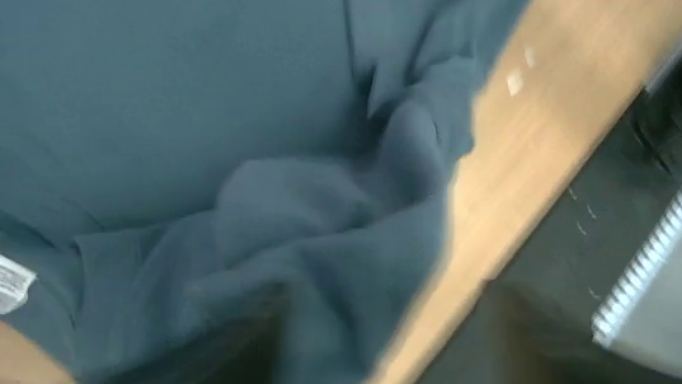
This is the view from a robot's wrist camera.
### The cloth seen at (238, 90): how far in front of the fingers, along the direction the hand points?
approx. 8.1 in

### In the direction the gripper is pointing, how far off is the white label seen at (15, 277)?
approx. 3.1 in

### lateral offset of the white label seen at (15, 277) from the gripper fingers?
left 8.9 in

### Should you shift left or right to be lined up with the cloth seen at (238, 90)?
left

